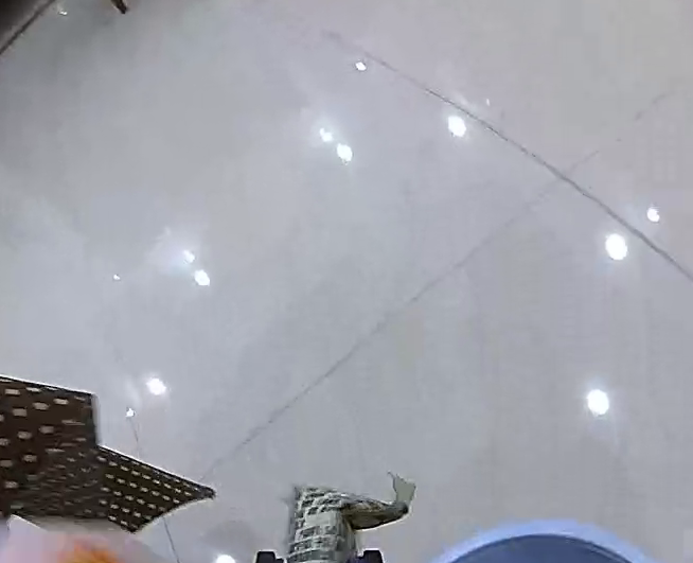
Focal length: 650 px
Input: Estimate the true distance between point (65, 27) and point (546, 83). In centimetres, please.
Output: 300.4 cm or so.
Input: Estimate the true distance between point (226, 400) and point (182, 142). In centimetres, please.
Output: 82.2 cm or so.
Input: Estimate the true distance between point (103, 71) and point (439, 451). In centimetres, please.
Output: 210.4 cm or so.
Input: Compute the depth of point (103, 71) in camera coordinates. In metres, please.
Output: Depth: 2.313 m.
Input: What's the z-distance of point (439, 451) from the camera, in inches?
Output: Roughly 31.6 in from the viewpoint.
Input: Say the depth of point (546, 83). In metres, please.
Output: Roughly 1.080 m.
